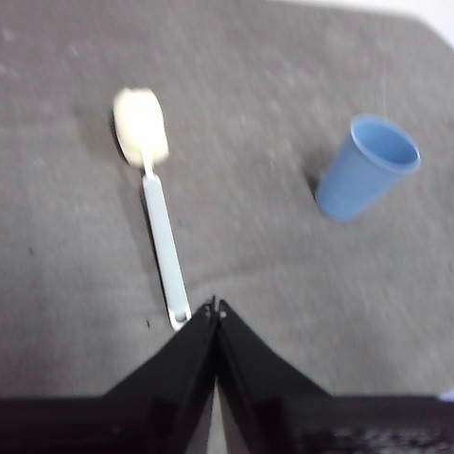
An instruction says 'move ___ from the cup to reach the handle' in the camera's view. Which word would make it wrong, right or left?
A: left
B: right
B
If the box drawn around the handle is expanded until it covers the cup too, which vertical edge of the box stays where it was, the right or left one?
A: right
B: left
B
